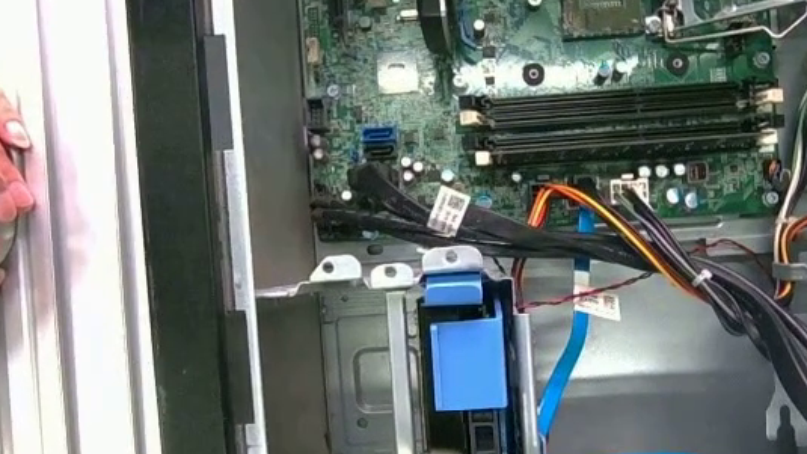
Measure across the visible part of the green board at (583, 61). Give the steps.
Real size ~ 24.0 cm
Edge pixels: (308, 61), (771, 61)
Size in pixels = 771 - 308 = 463 px
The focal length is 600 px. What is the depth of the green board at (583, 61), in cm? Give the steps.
Distance from the camera = focal length * real size / size in pixels = 600 * 24.0 / 463 = 31.1 cm
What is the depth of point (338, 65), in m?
0.315
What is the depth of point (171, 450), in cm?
16.1
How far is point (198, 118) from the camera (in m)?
0.159
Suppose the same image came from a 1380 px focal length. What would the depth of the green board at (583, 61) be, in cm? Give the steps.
Distance from the camera = focal length * real size / size in pixels = 1380 * 24.0 / 463 = 71.5 cm
